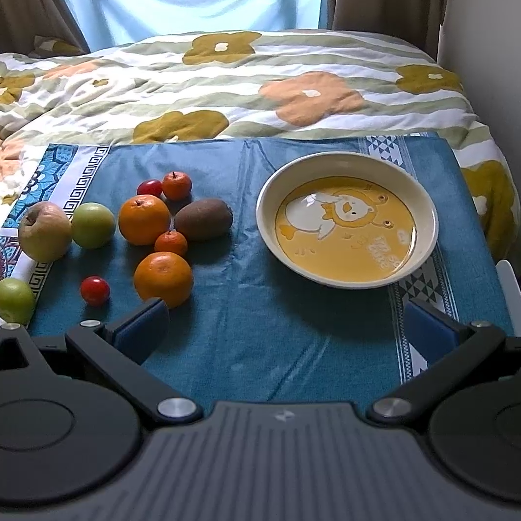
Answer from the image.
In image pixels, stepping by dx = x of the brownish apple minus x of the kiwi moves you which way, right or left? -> left
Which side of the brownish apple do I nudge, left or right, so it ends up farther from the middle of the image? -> right
